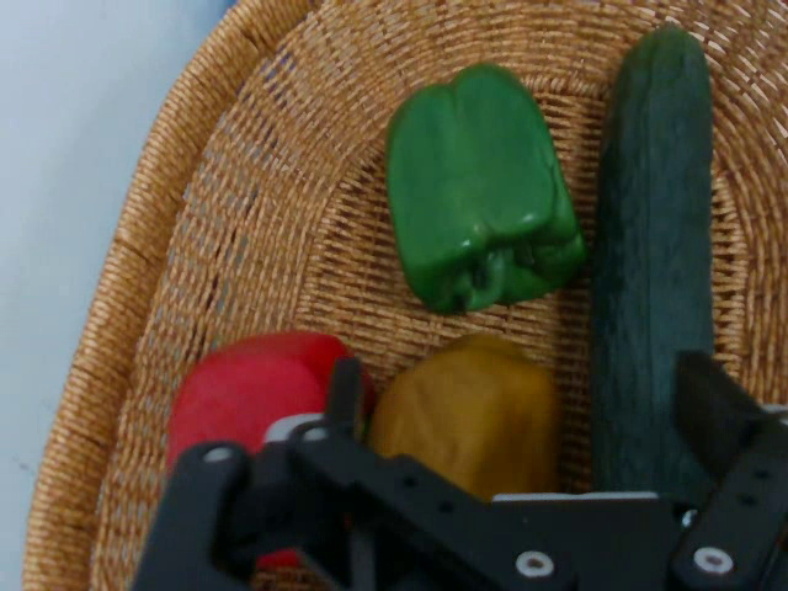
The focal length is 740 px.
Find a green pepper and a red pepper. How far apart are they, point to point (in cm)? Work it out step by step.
Green pepper: at (482, 186), depth ≈ 24.8 cm
Red pepper: at (240, 394), depth ≈ 23.7 cm
Difference across the image ≈ 10.3 cm
Depth difference = 24.8 - 23.7 = 1.1 cm
Distance = √(difference across the image² + depth difference²) = √(10.3² + 1.1²) = 10.4 cm
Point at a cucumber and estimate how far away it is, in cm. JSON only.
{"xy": [654, 246], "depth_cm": 24.5}
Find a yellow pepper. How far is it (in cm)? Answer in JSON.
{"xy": [473, 411], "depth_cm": 23.1}
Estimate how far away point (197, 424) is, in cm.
23.8
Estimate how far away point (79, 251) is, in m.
0.348
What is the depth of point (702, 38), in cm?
29.0
